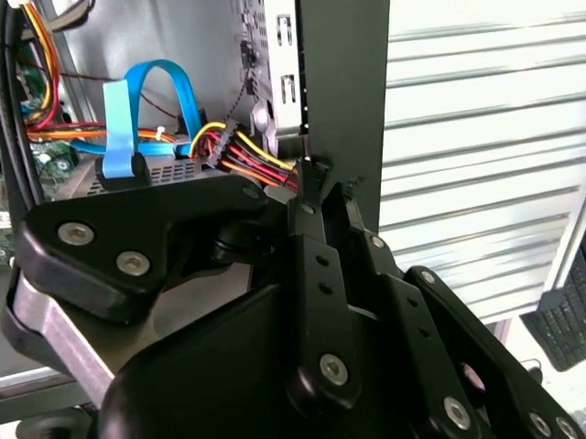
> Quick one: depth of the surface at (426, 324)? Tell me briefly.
Roughly 0.086 m from the viewpoint.
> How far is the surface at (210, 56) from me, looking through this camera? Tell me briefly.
That's 0.288 m.
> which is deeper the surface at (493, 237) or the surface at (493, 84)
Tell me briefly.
The surface at (493, 237), by depth.
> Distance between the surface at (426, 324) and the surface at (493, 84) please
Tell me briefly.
Straight line: 0.359 m.
